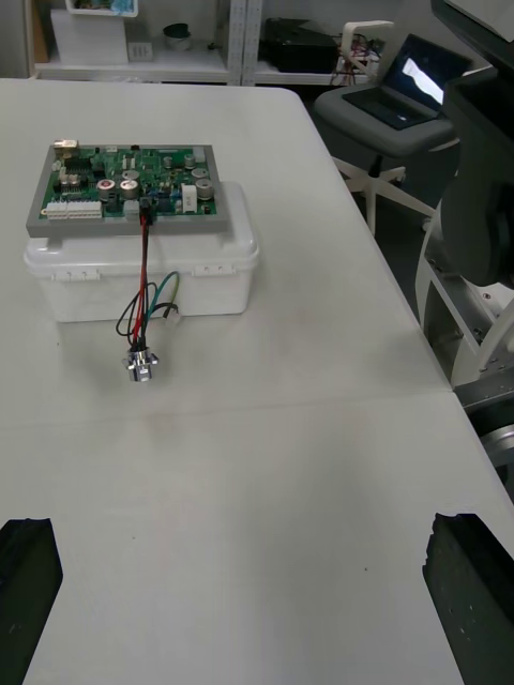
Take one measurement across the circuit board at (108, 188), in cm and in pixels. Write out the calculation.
Actual size ~ 19.3 cm
Opposite edges: (38, 188), (221, 188)
Size in the image = 221 - 38 = 183 px
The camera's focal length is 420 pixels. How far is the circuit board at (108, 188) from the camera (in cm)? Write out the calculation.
Depth = focal length * actual size / size in the image = 420 * 19.3 / 183 = 44.3 cm
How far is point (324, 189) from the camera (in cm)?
77.6
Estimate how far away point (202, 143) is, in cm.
84.6
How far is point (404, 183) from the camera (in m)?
2.261
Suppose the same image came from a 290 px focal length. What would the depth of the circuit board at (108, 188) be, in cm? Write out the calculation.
Depth = focal length * actual size / size in the image = 290 * 19.3 / 183 = 30.6 cm
